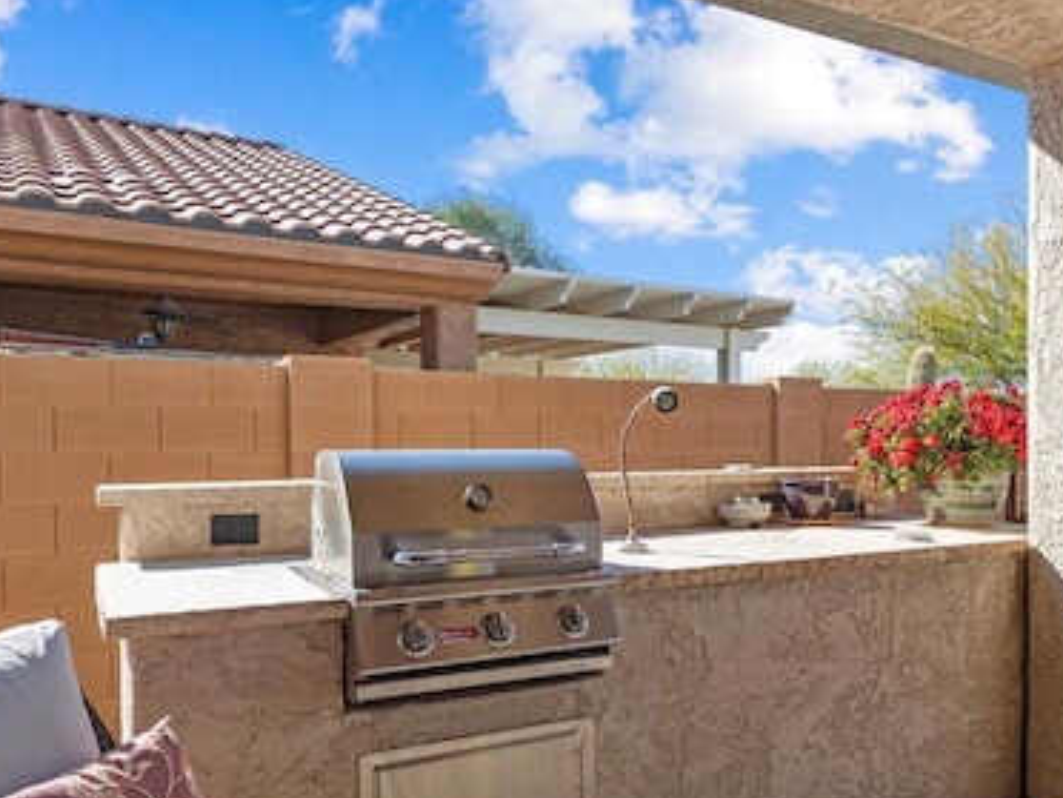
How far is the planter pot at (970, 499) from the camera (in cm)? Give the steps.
Opposite edges: (920, 498), (1008, 495)
Actual size ≈ 38.1 cm
Apparent size = √((1008 - 920)² + (498 - 495)²) = 88 px
Focal length ≈ 850 px
Depth = focal length × actual size / apparent size = 850 × 38.1 / 88 = 368.0 cm
